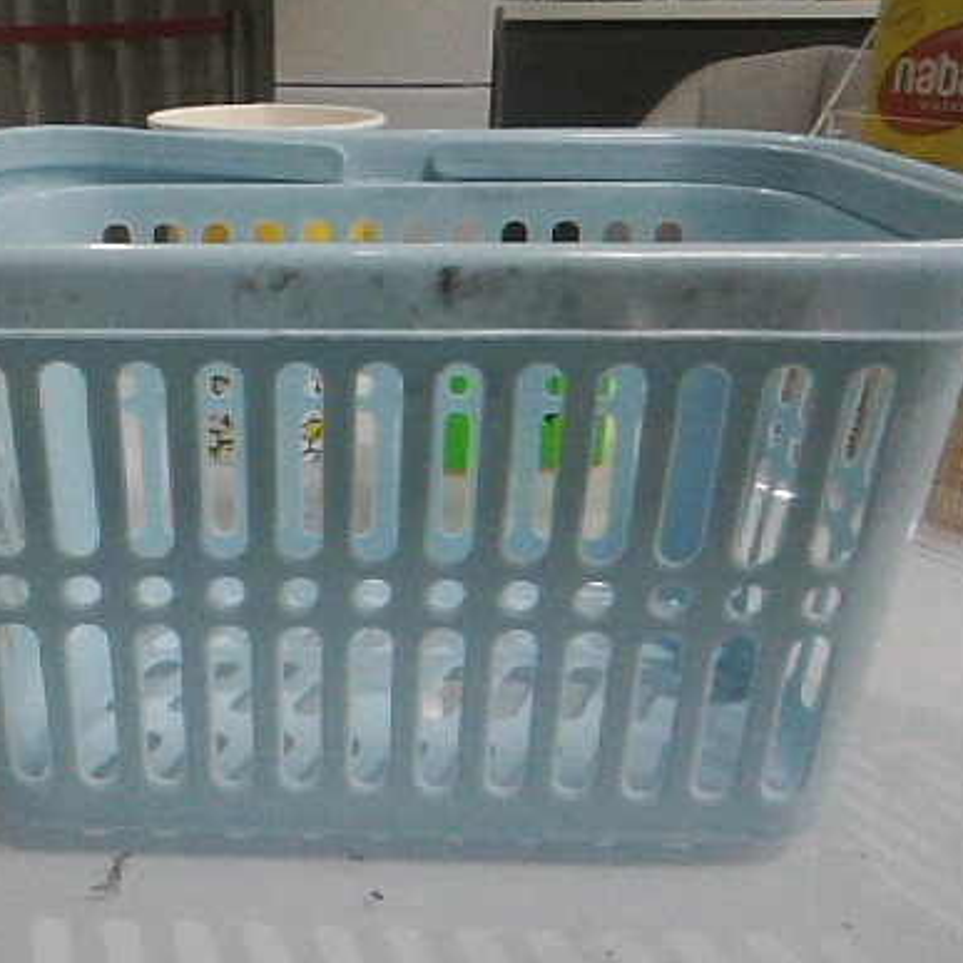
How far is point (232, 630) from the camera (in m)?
0.324
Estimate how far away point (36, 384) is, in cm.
29.4
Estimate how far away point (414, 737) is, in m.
0.337
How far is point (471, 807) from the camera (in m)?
0.347
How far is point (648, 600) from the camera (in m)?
0.315
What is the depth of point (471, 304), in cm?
26.2
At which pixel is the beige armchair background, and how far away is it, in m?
(804, 90), 1.630 m
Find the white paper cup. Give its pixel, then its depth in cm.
(205, 115), 66.8 cm
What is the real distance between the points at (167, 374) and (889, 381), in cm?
17.0
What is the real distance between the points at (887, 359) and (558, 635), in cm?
10.2
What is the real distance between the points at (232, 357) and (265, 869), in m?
0.155
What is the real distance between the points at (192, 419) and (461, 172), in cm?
21.6
